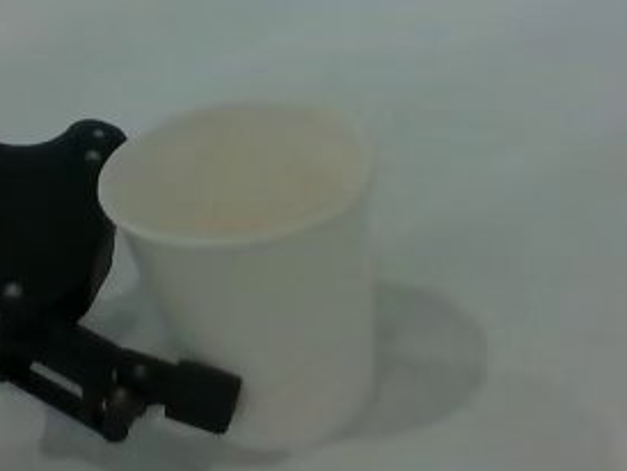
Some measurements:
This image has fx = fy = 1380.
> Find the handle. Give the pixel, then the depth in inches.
I don't see the handle anywhere in the frame.
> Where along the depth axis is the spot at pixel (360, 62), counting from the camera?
The spot at pixel (360, 62) sits about 22.5in away.
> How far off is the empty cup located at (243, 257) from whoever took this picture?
Approximately 13.7in.
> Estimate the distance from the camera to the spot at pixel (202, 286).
That's 14.2in.
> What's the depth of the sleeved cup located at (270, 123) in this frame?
The camera can't see the sleeved cup from here.
